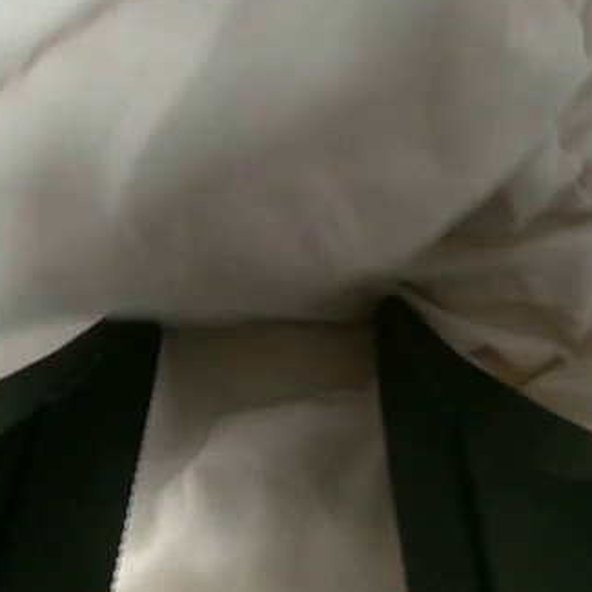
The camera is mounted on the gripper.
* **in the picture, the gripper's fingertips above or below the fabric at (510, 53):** below
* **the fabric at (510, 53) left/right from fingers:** right 2 in
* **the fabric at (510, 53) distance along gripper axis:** 1 in
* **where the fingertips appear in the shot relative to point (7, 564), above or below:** above
